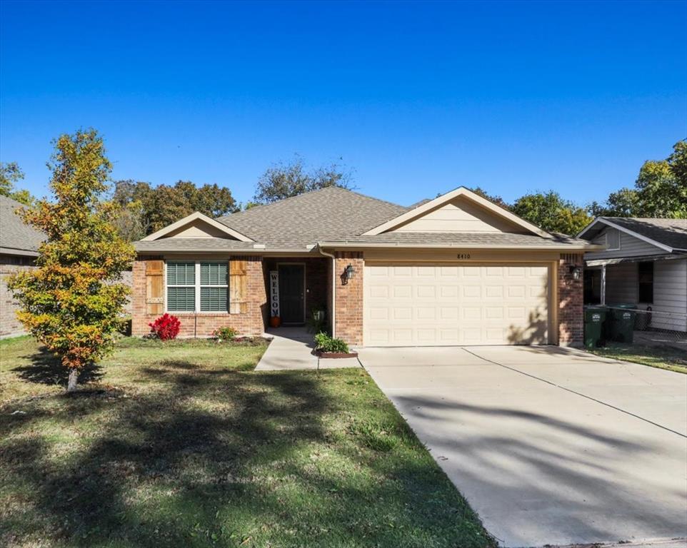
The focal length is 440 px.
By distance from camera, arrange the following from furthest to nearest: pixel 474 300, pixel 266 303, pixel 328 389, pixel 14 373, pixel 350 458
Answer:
pixel 266 303 → pixel 474 300 → pixel 14 373 → pixel 328 389 → pixel 350 458

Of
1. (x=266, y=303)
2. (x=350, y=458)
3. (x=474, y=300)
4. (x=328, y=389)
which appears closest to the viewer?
(x=350, y=458)

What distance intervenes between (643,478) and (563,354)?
22.1 ft

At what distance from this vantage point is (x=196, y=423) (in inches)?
209

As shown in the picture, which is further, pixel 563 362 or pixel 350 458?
pixel 563 362

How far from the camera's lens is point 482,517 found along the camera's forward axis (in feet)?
10.9

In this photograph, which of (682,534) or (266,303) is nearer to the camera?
(682,534)

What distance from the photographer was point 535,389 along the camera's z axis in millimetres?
7062

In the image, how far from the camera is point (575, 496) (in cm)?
363

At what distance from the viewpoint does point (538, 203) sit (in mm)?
38812

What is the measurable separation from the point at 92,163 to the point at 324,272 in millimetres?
9173

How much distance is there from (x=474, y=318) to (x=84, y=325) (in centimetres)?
867

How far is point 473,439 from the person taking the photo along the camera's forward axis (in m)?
4.91

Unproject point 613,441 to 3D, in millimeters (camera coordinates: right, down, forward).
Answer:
(2979, 1850, 4836)

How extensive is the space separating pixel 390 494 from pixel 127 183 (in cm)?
4515

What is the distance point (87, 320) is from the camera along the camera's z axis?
6.63m

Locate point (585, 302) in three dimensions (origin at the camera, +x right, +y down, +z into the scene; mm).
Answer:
(10434, 1248, 18891)

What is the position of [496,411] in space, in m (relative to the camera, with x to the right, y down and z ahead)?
(2.07, 1.86, 5.91)

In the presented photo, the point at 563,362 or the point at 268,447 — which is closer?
the point at 268,447

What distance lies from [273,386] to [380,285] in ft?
15.2

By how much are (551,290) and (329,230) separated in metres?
6.98

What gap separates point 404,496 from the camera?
11.7 ft

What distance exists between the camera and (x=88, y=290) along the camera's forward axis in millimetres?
6527
